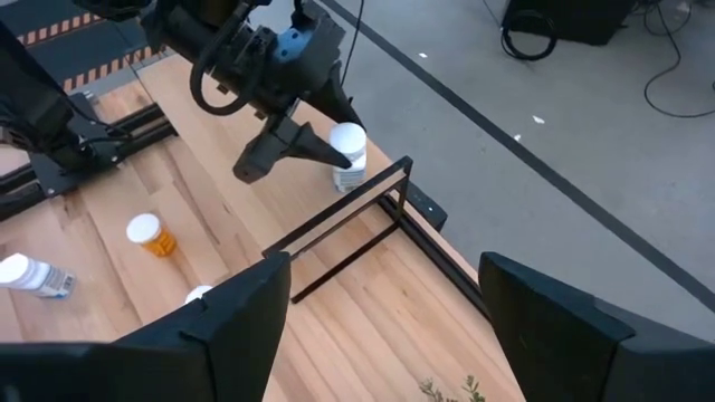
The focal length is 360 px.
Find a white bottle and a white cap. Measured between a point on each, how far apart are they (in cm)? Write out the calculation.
White bottle: at (28, 274), depth ≈ 46.9 cm
White cap: at (145, 225), depth ≈ 51.2 cm
Offset across the image ≈ 14.3 cm
Depth offset = 51.2 - 46.9 = 4.3 cm
Total distance = √(offset across the image² + depth offset²) = √(14.3² + 4.3²) = 14.9 cm
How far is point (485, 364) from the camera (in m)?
0.484
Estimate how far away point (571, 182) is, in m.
1.631
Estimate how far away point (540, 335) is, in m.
0.078
